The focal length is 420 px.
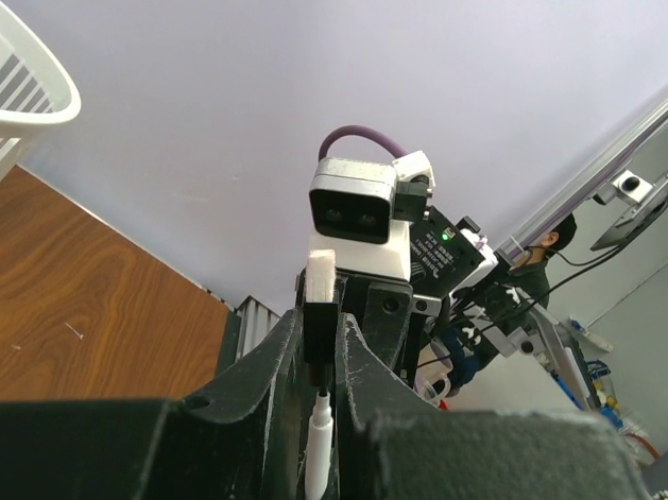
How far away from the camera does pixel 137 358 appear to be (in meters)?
0.486

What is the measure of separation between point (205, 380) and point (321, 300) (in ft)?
1.517

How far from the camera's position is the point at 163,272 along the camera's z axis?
653 millimetres

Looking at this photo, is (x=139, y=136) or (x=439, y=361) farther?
(x=439, y=361)

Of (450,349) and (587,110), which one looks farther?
(450,349)

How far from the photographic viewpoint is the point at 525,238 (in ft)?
2.470

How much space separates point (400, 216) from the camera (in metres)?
0.220

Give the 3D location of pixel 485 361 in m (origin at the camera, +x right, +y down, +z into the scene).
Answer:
(0.550, 0.404, 1.476)

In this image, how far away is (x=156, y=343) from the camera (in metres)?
0.526

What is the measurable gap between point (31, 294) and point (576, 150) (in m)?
0.825

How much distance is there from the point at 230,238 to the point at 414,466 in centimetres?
72.3

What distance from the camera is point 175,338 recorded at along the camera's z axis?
1.838 feet

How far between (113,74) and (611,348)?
3.088 meters

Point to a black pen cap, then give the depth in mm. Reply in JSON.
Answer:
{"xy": [319, 329], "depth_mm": 138}

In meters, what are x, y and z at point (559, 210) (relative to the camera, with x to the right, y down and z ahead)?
(0.404, -0.070, 0.730)

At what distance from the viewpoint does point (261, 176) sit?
0.687 meters

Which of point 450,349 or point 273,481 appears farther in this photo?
point 450,349

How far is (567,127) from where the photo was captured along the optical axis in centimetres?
69.3
